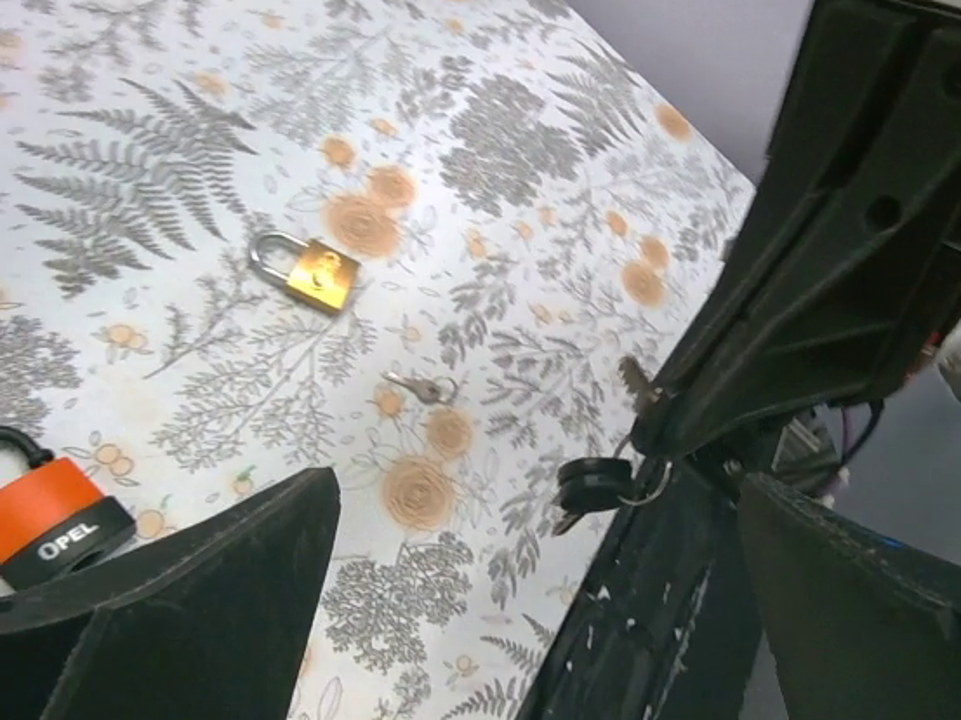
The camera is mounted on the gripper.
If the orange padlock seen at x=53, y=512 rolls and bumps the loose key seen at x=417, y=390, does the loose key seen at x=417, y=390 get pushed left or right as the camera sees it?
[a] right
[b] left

[a]

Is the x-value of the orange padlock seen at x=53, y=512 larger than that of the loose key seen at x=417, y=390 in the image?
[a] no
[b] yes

[a]

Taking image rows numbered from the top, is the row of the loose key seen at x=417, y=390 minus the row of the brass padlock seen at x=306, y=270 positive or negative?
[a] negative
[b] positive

[b]

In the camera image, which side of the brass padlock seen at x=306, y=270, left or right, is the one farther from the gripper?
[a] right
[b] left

[b]

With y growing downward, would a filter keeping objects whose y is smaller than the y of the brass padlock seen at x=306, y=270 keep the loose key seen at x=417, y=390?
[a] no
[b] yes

[a]

